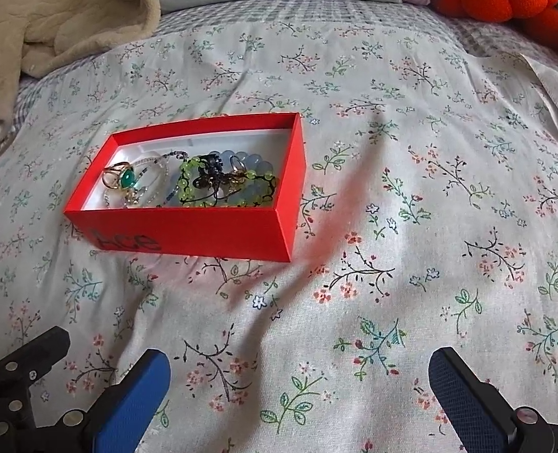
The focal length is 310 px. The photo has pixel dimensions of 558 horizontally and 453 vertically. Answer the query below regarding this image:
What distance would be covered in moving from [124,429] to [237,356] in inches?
4.54

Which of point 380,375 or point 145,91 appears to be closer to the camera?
point 380,375

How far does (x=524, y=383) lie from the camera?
13.2cm

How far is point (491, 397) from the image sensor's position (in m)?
0.062

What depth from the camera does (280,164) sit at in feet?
0.672

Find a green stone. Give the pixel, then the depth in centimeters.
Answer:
(126, 179), 22.9 centimeters

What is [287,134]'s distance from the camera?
0.218 m

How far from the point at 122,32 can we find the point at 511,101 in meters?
0.665

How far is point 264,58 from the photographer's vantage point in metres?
0.403

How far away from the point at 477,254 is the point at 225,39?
44.9 centimetres

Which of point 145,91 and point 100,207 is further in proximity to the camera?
point 145,91

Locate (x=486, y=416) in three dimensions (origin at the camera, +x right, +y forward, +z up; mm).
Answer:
(54, 56, -48)

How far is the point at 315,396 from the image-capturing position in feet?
0.505

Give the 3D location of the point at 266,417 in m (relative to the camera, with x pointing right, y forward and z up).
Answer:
(-0.008, 0.147, -0.104)

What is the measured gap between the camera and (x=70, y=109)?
481mm

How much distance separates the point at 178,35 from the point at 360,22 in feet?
0.965

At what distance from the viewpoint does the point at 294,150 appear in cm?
20.1

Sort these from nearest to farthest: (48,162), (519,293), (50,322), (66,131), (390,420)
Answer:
(390,420) → (519,293) → (50,322) → (48,162) → (66,131)
